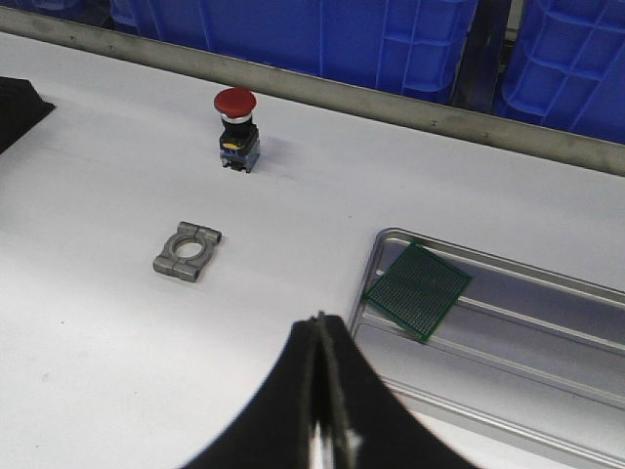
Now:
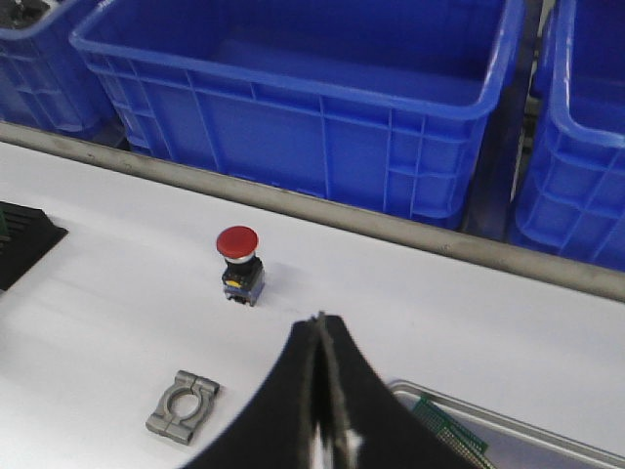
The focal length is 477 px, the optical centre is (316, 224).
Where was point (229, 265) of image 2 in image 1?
[227, 126]
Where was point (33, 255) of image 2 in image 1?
[22, 124]
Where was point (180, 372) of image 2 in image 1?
[182, 223]
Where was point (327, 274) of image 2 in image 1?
[320, 147]
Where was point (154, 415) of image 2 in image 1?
[161, 257]
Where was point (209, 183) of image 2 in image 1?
[199, 64]
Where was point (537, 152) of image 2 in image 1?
[529, 16]
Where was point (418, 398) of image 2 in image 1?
[409, 243]
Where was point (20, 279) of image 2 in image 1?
[10, 147]
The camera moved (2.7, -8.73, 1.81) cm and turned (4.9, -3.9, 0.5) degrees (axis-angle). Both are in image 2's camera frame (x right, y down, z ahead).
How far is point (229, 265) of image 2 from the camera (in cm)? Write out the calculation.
Same point in image 1: (227, 126)
Lens distortion: small
Corrected for the turn = (227, 126) rotated by (-4.9, 3.9, -0.5) degrees = (261, 169)
Disparity in y = 169 - 265 = -96 px
Pixels from centre = 169 - 224 = -55 px
Depth = (focal length * move down - pixels from centre * move ahead) / disparity = (477 * (-8.73) - (-55) * 1.81) / (-96) = (-4164.21 - (-99.55)) / (-96) = -4064.66 / (-96) = 42.3 cm
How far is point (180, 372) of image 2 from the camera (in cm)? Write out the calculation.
Same point in image 1: (182, 223)
Lens distortion: small
Corrected for the turn = (182, 223) rotated by (-4.9, 3.9, -0.5) degrees = (216, 265)
Disparity in y = 265 - 372 = -107 px
Pixels from centre = 265 - 224 = 41 px
Depth = (focal length * move down - pixels from centre * move ahead) / disparity = (477 * (-8.73) - 41 * 1.81) / (-107) = (-4164.21 - 74.21) / (-107) = -4238.42 / (-107) = 39.6 cm
